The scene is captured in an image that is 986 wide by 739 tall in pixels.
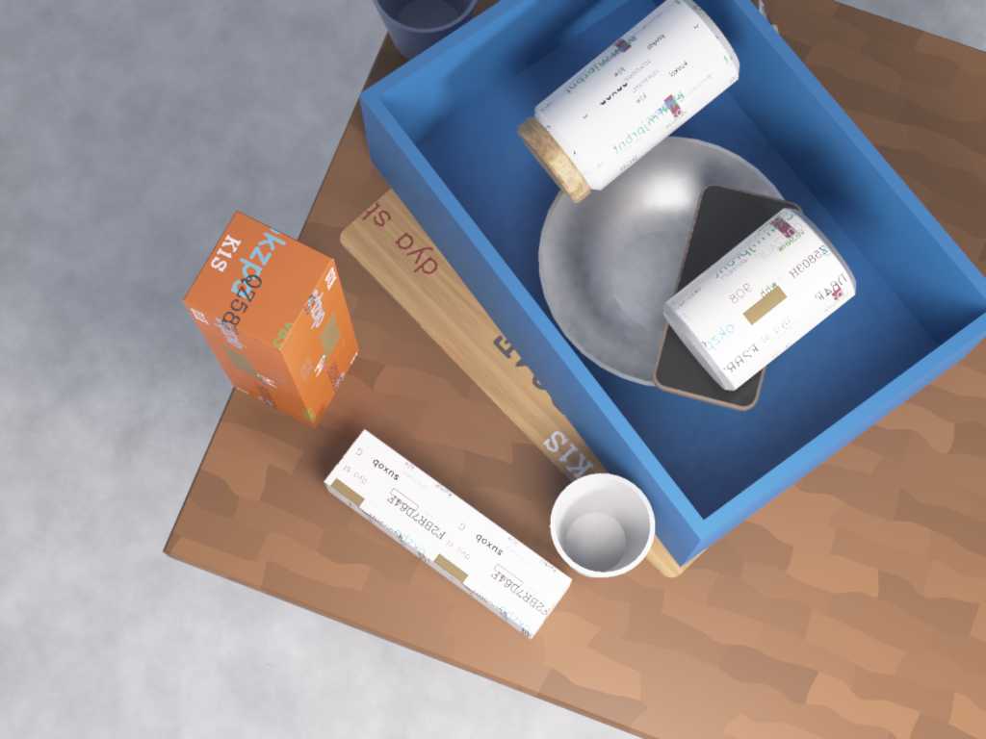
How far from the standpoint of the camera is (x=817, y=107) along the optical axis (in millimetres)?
1148

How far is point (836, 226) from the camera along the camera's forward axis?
1.241 metres

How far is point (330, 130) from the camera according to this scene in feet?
6.350

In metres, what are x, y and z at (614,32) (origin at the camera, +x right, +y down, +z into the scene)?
(0.093, -0.259, 1.282)

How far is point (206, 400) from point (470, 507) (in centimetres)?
76.6

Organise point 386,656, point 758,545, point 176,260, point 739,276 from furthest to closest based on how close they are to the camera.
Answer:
point 176,260 > point 386,656 > point 758,545 > point 739,276

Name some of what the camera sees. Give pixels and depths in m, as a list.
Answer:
- box (274, 318): 1.007 m
- cup (602, 525): 1.181 m

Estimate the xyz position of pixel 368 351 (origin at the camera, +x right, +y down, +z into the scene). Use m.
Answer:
(-0.091, -0.013, 1.219)

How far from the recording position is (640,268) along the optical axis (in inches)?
48.35

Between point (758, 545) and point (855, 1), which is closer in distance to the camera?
point (758, 545)

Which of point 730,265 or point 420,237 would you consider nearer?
point 730,265

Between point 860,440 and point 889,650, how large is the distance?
15.1cm

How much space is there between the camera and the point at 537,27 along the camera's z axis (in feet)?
3.995

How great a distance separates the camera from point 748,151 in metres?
1.257

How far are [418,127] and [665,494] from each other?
348 mm

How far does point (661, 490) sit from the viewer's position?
1.075 metres

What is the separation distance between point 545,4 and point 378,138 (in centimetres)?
15.4

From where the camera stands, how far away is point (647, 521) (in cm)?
111.5
